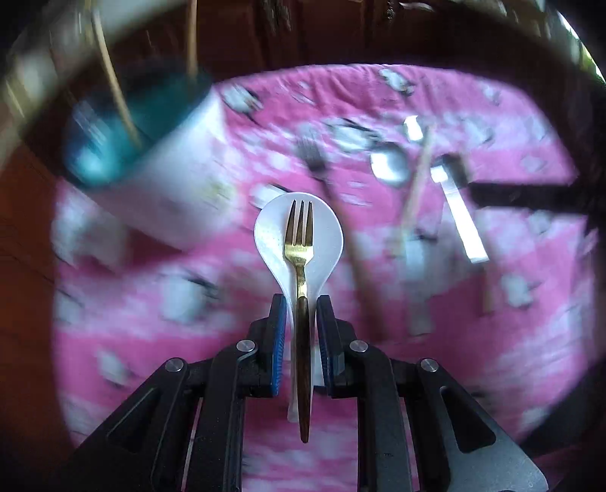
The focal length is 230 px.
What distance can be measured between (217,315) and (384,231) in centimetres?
13.7

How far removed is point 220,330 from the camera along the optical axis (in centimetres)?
14.7

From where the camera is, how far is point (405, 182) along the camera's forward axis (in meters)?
0.187

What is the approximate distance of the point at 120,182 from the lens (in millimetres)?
104

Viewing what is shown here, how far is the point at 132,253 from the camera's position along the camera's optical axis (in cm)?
18.3

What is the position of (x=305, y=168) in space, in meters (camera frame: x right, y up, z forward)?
(0.006, 0.072, 0.203)

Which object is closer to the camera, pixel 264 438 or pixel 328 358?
pixel 328 358

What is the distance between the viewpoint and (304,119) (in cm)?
22.6

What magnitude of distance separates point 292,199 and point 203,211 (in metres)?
0.079

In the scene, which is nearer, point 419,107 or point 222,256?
point 222,256

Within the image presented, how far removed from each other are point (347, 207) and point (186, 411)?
0.553 feet

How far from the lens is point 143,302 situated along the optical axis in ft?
0.525

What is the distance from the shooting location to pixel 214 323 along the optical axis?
0.149 metres

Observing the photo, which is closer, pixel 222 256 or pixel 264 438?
pixel 264 438

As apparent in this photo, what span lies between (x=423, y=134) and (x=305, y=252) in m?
0.205

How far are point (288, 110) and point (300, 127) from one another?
1.06 inches

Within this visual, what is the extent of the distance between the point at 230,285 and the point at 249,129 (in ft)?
0.552

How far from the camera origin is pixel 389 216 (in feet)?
0.571

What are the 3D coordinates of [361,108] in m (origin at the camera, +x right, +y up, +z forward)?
(0.070, 0.159, 0.227)

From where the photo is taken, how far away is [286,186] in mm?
195

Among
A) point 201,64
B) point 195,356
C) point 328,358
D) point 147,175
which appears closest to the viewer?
point 328,358

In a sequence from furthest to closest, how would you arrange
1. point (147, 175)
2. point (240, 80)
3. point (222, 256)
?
point (240, 80), point (222, 256), point (147, 175)

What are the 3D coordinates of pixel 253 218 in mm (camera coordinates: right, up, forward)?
(-37, 24, 185)
